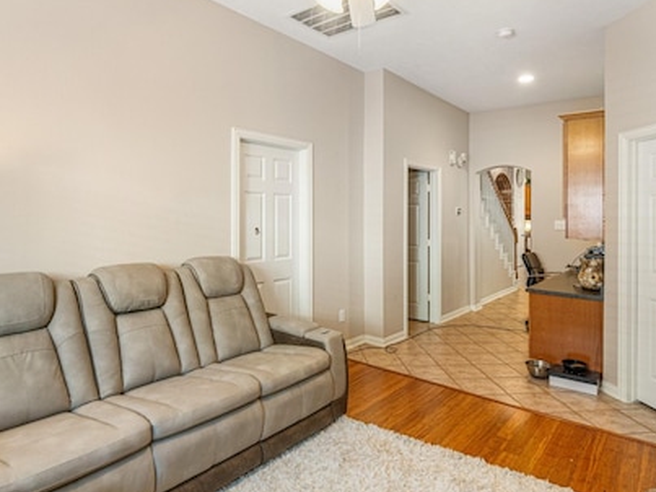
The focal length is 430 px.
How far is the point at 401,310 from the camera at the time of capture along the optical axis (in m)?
4.99

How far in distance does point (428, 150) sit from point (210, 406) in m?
4.26

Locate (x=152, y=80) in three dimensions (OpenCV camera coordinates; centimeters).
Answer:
(-118, -112, 290)

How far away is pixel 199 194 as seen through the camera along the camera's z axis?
3.23 metres

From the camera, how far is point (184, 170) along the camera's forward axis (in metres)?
3.13

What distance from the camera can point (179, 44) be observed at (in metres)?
3.04

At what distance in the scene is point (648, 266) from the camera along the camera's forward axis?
3173 millimetres

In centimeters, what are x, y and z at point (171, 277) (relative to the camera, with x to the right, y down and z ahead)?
(-101, 20, 284)

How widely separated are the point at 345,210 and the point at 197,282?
205cm

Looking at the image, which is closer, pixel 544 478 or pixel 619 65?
pixel 544 478

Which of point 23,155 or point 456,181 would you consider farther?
point 456,181

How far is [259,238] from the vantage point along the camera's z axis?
380cm

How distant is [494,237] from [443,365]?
411 centimetres

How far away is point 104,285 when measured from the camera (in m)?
2.49

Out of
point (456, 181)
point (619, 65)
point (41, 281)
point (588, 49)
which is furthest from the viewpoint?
point (456, 181)

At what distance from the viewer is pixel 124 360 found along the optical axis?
241 cm

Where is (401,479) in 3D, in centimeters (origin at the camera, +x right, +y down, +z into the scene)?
(39, 122, 232)

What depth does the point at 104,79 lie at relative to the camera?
105 inches

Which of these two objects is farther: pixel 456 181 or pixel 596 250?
pixel 456 181

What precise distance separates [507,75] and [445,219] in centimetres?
192

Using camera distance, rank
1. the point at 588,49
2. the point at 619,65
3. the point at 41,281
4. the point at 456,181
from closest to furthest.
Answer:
the point at 41,281 → the point at 619,65 → the point at 588,49 → the point at 456,181

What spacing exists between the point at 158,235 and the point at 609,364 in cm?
360

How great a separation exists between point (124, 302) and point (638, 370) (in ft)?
12.0
